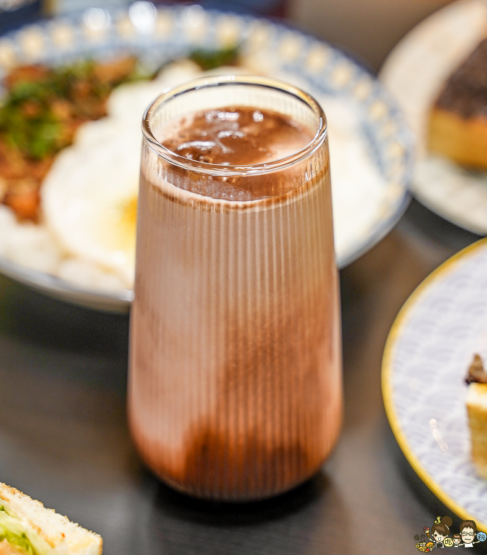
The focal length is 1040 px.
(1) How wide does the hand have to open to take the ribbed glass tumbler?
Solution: 0.066 metres.
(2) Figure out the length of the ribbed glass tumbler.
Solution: 0.136 metres.
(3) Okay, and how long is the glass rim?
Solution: 0.057 metres.
